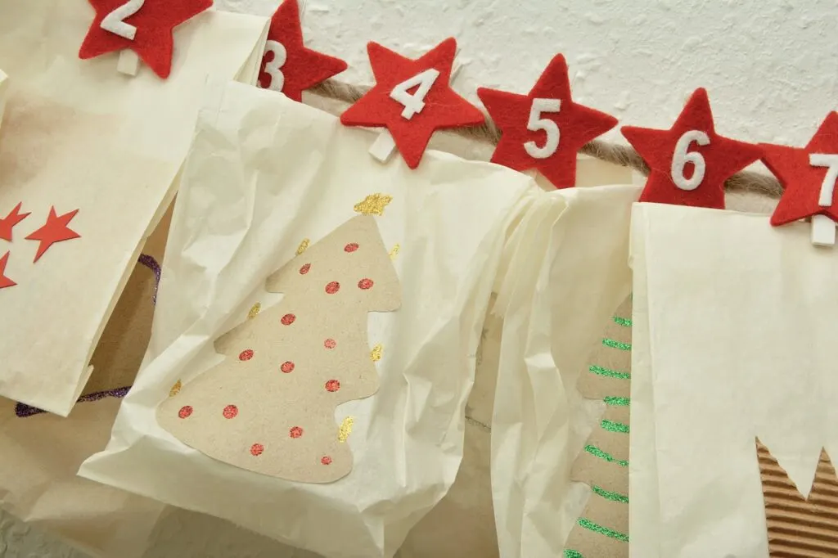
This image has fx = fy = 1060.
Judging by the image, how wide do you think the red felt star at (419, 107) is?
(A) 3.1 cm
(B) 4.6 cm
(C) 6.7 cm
(B) 4.6 cm
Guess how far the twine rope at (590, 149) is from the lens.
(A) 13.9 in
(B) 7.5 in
(A) 13.9 in
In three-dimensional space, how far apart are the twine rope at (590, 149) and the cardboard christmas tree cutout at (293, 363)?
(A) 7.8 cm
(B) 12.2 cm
(B) 12.2 cm
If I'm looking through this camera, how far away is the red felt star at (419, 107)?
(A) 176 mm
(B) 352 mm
(B) 352 mm
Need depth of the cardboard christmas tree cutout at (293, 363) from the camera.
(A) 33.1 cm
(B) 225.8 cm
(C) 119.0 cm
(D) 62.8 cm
(A) 33.1 cm
